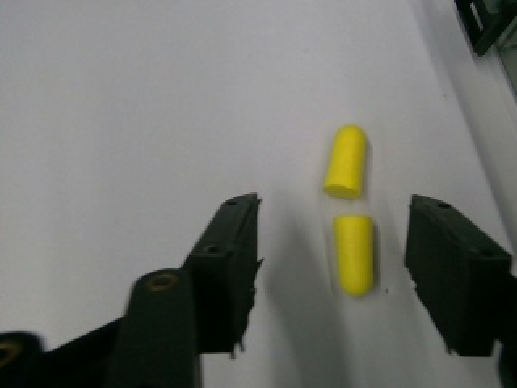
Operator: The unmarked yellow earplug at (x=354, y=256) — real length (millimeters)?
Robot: 25 millimeters.
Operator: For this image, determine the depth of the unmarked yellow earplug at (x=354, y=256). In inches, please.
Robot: 4 inches.
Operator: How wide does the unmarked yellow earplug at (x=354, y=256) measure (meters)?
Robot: 0.01 meters.
